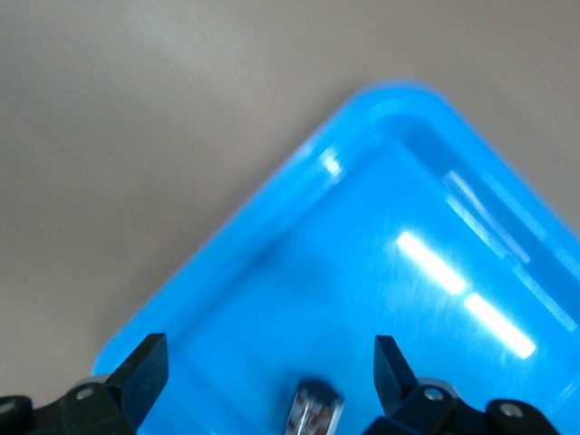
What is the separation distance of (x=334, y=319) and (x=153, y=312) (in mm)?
107

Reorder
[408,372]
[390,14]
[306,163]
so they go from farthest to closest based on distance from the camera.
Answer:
[390,14], [306,163], [408,372]

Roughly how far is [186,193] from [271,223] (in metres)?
0.06

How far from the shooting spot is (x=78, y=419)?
3.59 inches

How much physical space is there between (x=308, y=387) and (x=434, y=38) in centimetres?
22.3

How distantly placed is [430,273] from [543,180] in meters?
0.09

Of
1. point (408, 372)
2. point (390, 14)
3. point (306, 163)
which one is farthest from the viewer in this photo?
point (390, 14)

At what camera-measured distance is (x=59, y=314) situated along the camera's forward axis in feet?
0.75

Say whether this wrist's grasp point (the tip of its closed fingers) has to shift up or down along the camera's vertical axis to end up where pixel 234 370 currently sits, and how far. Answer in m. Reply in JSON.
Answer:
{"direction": "down", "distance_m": 0.033}

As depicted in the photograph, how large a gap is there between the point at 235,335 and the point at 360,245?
9.7 centimetres

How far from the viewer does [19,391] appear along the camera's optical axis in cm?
23.3

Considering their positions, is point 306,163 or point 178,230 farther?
point 178,230

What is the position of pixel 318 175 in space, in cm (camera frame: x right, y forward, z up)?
(1.4, 18.8, 2.5)

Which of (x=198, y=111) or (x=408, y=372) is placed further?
(x=198, y=111)

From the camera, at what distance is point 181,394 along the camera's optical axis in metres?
0.22

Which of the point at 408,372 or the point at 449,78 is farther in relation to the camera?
the point at 449,78

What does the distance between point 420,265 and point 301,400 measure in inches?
4.18

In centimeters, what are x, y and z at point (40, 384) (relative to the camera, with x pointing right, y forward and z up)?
(-16.8, 23.2, -10.9)

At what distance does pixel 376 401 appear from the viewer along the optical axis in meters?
0.22

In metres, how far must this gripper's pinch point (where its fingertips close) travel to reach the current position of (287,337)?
0.06

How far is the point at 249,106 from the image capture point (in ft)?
0.71

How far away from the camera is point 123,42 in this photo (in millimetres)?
217

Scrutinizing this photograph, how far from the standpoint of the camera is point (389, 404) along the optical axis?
123mm

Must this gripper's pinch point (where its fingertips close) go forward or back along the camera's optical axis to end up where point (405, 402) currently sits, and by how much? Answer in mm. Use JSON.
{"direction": "back", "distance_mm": 62}

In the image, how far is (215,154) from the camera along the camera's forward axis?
0.22m

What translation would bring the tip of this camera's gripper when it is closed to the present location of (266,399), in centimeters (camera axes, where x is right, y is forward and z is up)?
(-0.6, 5.9, -5.2)

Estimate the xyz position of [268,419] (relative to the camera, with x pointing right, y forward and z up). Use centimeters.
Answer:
(-1.5, 22.4, -12.7)
